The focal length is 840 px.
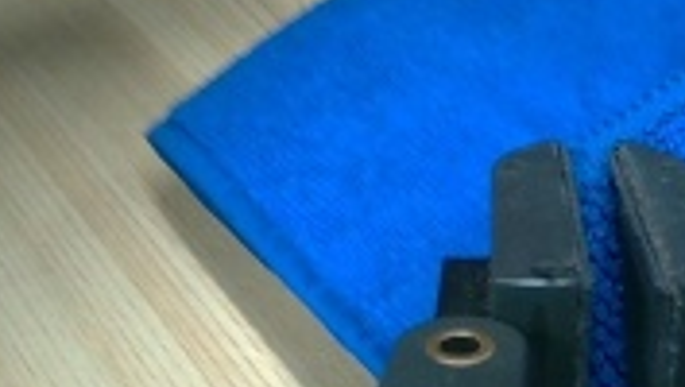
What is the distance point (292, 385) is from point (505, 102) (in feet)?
0.227

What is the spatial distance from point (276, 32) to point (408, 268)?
0.224ft

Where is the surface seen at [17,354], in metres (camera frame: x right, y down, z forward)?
(-0.060, 0.030, 0.176)

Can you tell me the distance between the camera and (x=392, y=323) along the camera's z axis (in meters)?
0.152

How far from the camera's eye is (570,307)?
0.243 ft

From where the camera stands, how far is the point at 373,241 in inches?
6.39

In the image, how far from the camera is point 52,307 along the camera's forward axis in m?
0.179

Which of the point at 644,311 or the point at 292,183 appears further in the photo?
the point at 292,183

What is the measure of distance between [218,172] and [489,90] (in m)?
0.057

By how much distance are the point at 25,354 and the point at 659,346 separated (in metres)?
0.135

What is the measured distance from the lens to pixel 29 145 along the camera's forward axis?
20.6cm

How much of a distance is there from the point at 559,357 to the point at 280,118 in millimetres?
116

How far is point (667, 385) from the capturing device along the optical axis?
72 mm

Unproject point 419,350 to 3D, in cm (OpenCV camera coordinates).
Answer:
(0.7, 1.3, 7.0)

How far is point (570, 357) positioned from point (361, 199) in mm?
95

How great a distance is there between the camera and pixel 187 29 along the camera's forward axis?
21.4cm

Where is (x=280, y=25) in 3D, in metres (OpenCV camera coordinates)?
(-0.014, -0.040, 0.207)

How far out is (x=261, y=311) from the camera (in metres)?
0.165

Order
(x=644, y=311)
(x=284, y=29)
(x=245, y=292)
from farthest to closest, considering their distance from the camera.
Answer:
(x=284, y=29)
(x=245, y=292)
(x=644, y=311)

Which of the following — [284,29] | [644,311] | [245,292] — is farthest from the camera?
[284,29]

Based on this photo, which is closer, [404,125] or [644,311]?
[644,311]

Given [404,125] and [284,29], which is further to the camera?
[284,29]

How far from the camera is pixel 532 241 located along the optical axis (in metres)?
0.082
